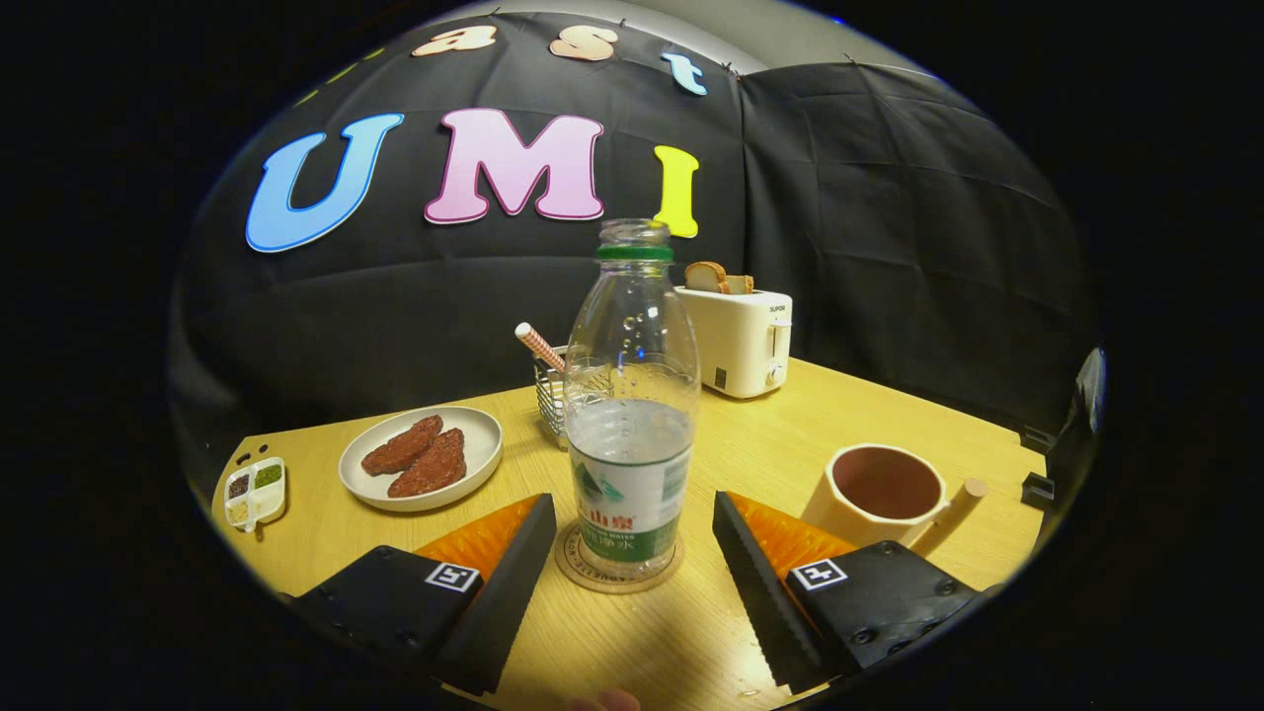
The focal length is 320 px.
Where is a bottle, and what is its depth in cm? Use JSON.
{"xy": [629, 381], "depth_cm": 12.3}
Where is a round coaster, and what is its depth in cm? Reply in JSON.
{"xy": [586, 576], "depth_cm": 16.2}
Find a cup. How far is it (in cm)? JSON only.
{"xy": [875, 502], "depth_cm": 15.4}
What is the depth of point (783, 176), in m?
0.853
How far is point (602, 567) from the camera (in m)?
0.166
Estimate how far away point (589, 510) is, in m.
0.148
